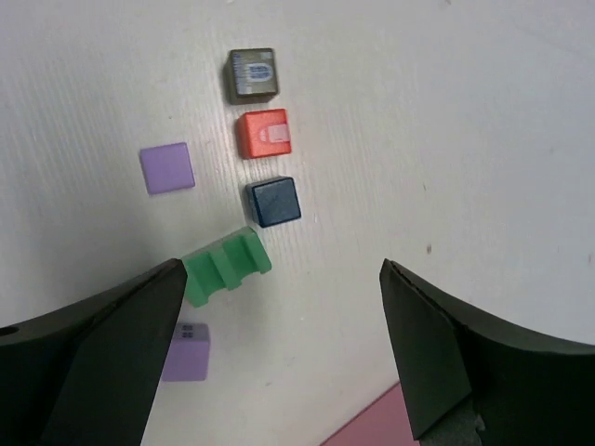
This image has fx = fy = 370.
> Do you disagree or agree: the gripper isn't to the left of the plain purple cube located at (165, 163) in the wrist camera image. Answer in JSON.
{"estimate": "agree"}
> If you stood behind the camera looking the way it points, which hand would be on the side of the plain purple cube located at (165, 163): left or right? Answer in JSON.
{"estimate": "left"}
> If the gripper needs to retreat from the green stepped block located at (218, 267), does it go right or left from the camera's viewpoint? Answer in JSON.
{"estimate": "right"}
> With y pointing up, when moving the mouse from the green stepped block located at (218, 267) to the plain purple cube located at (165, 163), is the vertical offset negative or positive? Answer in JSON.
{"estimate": "positive"}
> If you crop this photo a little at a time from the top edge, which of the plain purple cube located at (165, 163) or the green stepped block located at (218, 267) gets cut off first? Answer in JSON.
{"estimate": "the plain purple cube"}
